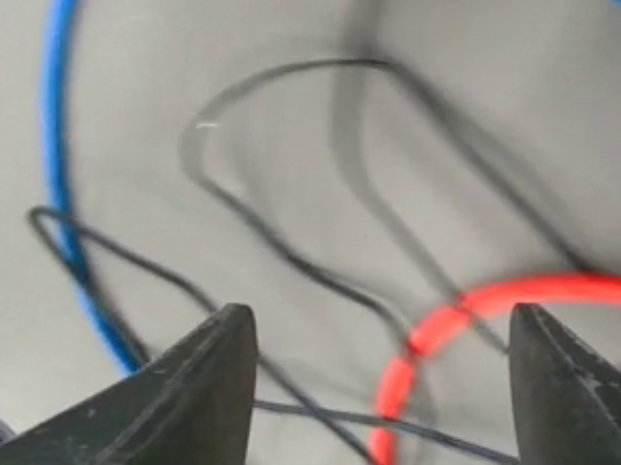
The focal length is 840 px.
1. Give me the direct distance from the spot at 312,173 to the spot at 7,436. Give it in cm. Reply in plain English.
In the real scene, the spot at 312,173 and the spot at 7,436 are separated by 26.0 centimeters, point to point.
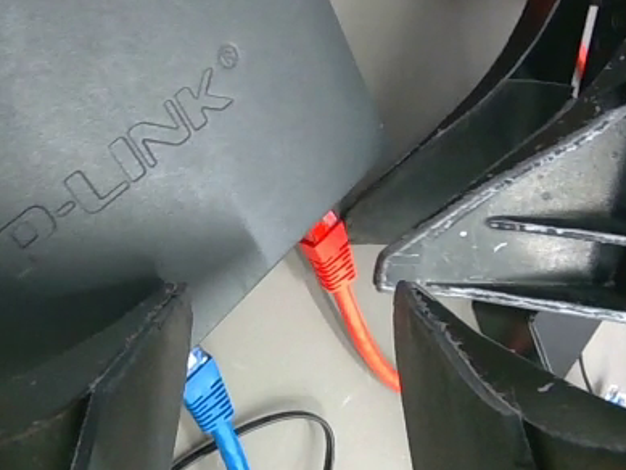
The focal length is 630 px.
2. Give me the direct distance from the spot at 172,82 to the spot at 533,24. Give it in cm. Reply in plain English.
In the real scene, the spot at 172,82 and the spot at 533,24 are separated by 13.1 centimeters, point to point.
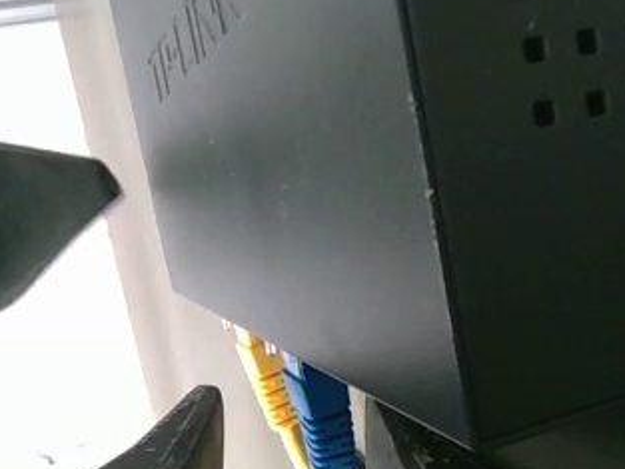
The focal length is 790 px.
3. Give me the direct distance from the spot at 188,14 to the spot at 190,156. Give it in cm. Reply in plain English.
In the real scene, the spot at 188,14 and the spot at 190,156 are separated by 3.1 centimeters, point to point.
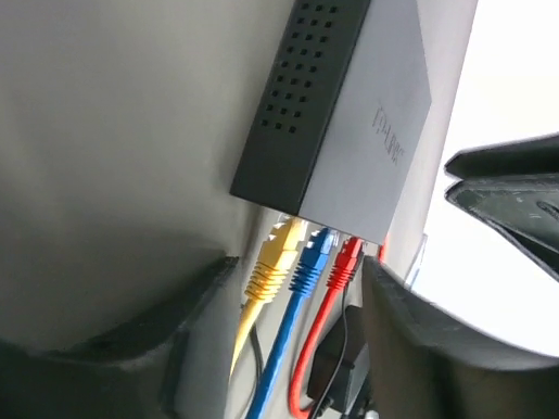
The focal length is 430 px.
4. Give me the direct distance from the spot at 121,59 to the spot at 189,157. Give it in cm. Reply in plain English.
In the real scene, the spot at 121,59 and the spot at 189,157 are separated by 3.6 centimeters, point to point.
